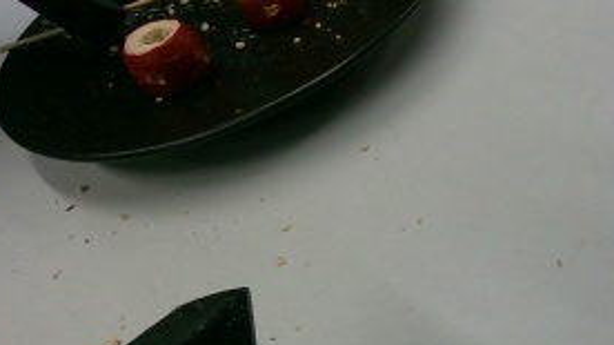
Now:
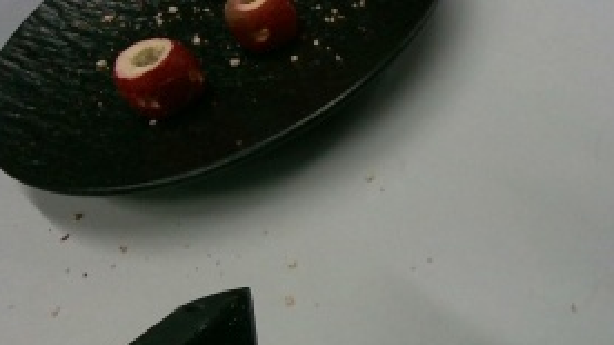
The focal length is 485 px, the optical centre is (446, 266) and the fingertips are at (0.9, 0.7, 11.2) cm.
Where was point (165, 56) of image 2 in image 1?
[172, 34]
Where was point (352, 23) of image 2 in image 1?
[353, 7]
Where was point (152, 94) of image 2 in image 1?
[158, 71]
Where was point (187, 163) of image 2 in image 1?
[188, 130]
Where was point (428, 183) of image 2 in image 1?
[421, 152]
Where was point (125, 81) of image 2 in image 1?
[133, 57]
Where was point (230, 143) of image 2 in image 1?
[229, 112]
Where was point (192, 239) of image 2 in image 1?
[191, 206]
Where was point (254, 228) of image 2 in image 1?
[251, 196]
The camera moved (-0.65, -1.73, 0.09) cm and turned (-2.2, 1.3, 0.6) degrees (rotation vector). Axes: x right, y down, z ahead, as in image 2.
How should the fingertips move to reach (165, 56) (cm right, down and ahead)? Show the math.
Match in image 1: (172, 34)
Lens distortion: small
Without the rotation = (172, 34) rotated by (2.2, -1.3, -0.6) degrees = (149, 10)
Shift in y = 10 − 56 = -46 px
Pixels from centre = 10 − 266 = -256 px
Depth = (focal length × move down − pixels from centre × move ahead) / shift = (485 × (-1.73) − (-256) × 0.09) / (-46) = (-839.05 − (-23.04)) / (-46) = -816.01 / (-46) = 17.7 cm
Right of the camera = (x − centre x) × depth / focal length = (165 − 446) × 17.7 / 485 = -10.3 cm
Down from the camera = (y − centre y) × depth / focal length = (56 − 266) × 17.7 / 485 = -7.7 cm
Offset = (right, down, depth) − fingertips = (-10.3, -7.7, 17.7) − (0.9, 0.7, 11.2) = (-11.2, -8.4, 6.5) cm
Is that point where the fingertips would close? no
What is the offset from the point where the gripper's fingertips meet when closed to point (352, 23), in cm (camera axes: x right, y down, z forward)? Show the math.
Match in image 1: (353, 7)
Lens distortion: small
Without the rotation = (353, 7) rotated by (2.2, -1.3, -0.6) degrees = (337, -18)
Shift in y = -18 − 23 = -41 px
Pixels from centre = -18 − 266 = -284 px
Depth = (focal length × move down − pixels from centre × move ahead) / shift = (485 × (-1.73) − (-284) × 0.09) / (-41) = (-839.05 − (-25.56)) / (-41) = -813.49 / (-41) = 19.8 cm
Right of the camera = (x − centre x) × depth / focal length = (352 − 446) × 19.8 / 485 = -3.8 cm
Down from the camera = (y − centre y) × depth / focal length = (23 − 266) × 19.8 / 485 = -9.9 cm
Offset = (right, down, depth) − fingertips = (-3.8, -9.9, 19.8) − (0.9, 0.7, 11.2) = (-4.7, -10.6, 8.6) cm
Is that point where the fingertips would close? no
